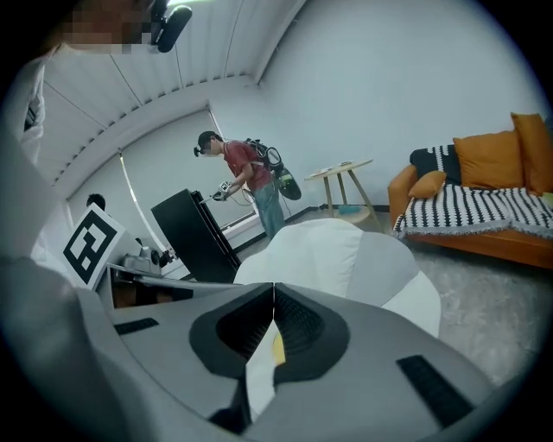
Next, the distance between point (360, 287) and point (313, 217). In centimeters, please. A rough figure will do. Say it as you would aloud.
one hundred seventy centimetres
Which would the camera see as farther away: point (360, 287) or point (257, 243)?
point (257, 243)
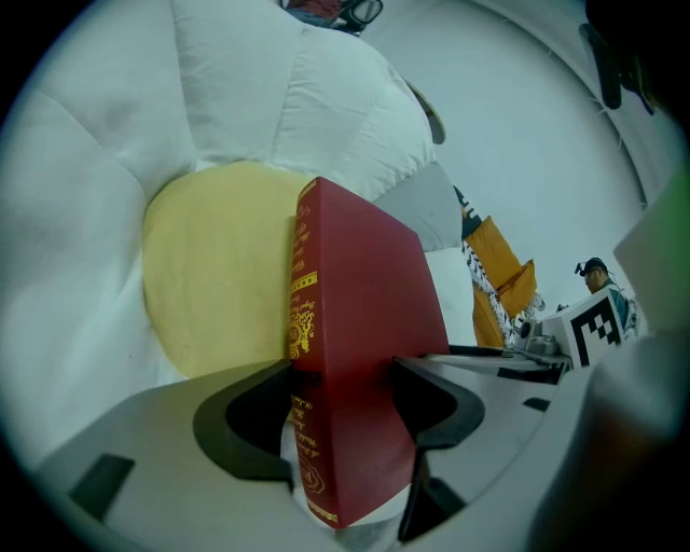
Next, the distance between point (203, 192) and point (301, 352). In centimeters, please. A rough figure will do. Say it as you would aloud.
seventeen centimetres
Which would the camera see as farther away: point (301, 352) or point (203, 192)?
point (203, 192)
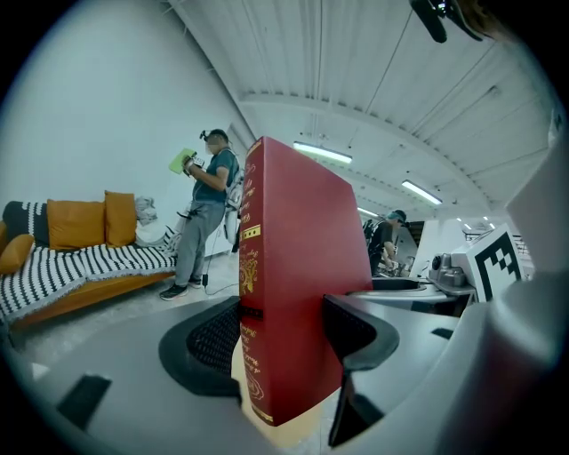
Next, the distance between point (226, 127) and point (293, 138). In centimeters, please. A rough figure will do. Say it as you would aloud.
one hundred forty-four centimetres
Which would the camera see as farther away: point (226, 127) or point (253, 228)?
point (226, 127)
